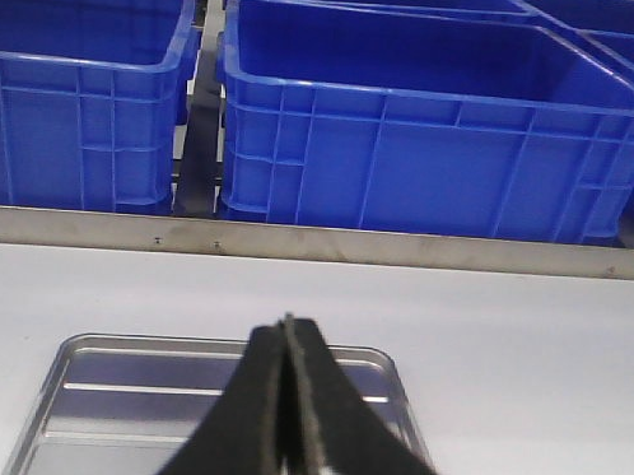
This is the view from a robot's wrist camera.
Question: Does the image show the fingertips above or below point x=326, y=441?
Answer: The fingertips appear above point x=326, y=441 in the image.

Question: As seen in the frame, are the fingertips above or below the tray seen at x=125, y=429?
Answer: In the frame, the fingertips are above the tray seen at x=125, y=429.

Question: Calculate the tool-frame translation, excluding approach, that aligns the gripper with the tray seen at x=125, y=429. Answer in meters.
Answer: It's 0.089 meters left and 0.182 meters down.

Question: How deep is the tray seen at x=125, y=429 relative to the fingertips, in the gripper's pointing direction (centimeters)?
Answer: 19.6 centimeters along the approach axis.

